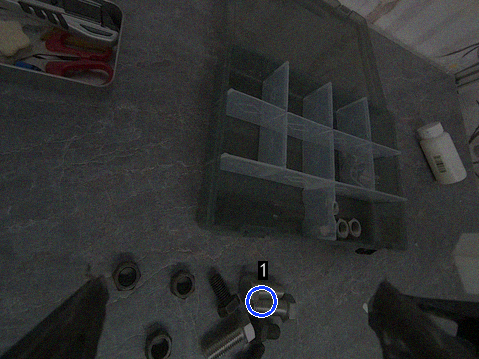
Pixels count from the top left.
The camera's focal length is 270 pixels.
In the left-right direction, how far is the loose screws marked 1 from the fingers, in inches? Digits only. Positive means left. -1.0
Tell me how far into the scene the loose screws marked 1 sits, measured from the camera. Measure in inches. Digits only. 11.1
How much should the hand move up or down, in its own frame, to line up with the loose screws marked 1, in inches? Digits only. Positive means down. +7.1
